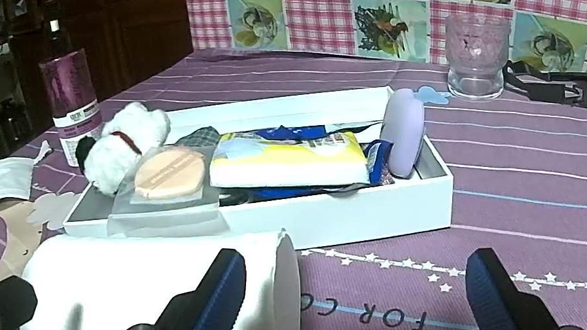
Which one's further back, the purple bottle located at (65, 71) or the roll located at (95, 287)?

the purple bottle

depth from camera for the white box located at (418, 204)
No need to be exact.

roughly 0.25 meters

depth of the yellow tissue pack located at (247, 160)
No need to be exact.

roughly 0.24 meters

